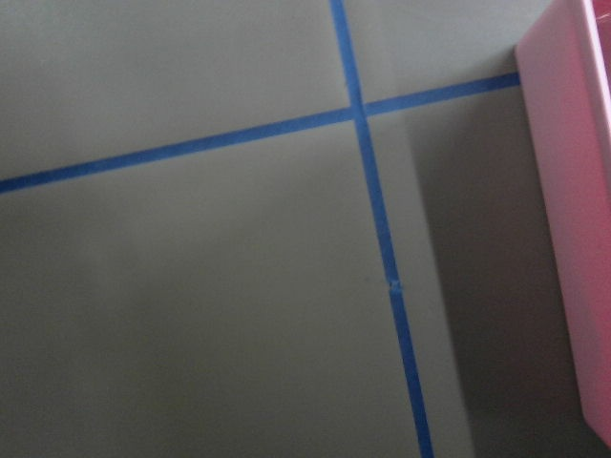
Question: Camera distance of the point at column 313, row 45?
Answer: 33.0 centimetres

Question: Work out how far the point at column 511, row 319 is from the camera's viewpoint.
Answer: 33.7 centimetres

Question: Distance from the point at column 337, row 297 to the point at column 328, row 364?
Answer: 5.4 centimetres

